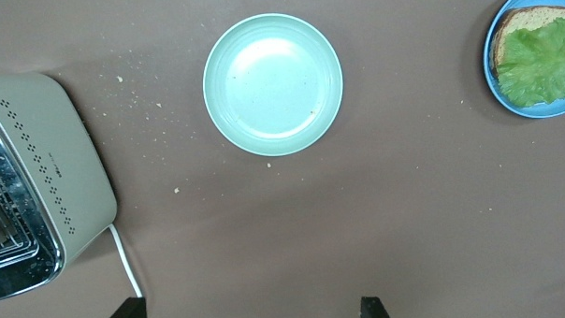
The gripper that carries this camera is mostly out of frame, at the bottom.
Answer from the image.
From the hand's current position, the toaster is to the left.
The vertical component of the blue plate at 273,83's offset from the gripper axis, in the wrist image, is 6 inches up.
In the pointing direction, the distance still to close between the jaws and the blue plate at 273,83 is 15 inches.
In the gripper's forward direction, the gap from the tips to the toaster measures 9 inches.
